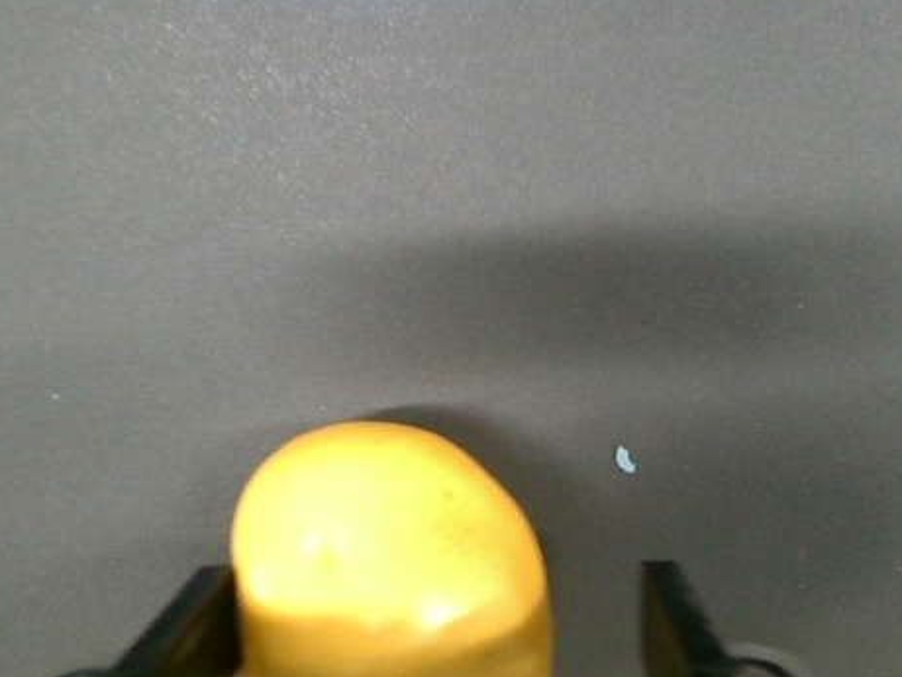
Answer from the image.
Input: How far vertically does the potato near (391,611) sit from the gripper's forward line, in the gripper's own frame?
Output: 1.8 centimetres up
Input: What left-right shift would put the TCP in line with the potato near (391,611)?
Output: 0.6 centimetres to the left
